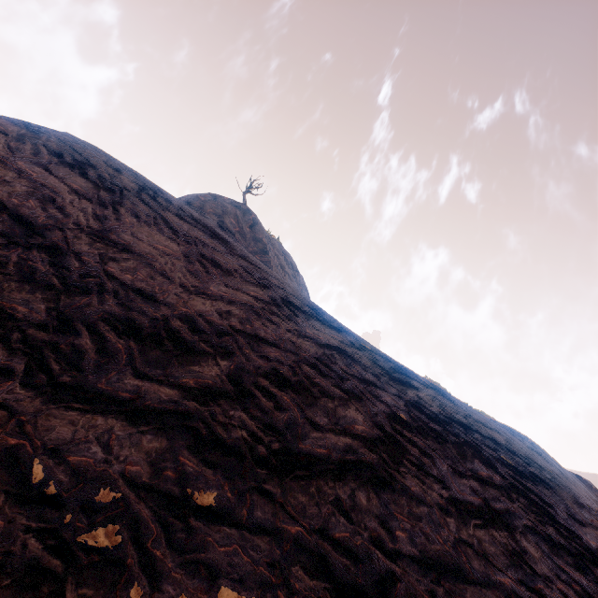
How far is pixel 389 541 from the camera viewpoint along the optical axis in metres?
3.75

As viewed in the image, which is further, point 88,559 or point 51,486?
point 51,486

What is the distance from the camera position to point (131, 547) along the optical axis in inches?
99.8

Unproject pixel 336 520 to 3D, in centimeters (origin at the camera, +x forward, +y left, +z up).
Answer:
(373, -47, -277)

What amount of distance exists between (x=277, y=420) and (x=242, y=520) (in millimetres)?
1800

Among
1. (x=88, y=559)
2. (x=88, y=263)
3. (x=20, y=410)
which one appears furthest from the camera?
(x=88, y=263)

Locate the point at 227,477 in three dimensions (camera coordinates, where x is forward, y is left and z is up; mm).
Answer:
(3672, 878, -2197)

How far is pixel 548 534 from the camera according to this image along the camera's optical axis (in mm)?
5266

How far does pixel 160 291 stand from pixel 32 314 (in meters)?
2.58

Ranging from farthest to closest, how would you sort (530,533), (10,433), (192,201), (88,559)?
(192,201) → (530,533) → (10,433) → (88,559)

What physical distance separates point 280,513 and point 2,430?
10.00 ft

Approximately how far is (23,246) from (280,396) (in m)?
5.88

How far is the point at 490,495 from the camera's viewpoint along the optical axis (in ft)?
18.3

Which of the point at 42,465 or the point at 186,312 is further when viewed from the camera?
the point at 186,312

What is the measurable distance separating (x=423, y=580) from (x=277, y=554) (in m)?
1.81

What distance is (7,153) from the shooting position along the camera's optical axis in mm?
7961

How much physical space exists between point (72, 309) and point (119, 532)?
13.3 ft

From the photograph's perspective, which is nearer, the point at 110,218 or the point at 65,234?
the point at 65,234

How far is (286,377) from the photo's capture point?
622cm

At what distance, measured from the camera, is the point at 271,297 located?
9758mm

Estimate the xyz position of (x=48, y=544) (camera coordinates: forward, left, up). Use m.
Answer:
(2.29, 1.92, -1.88)

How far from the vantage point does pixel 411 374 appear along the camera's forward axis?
10.5 metres

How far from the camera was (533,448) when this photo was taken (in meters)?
11.5
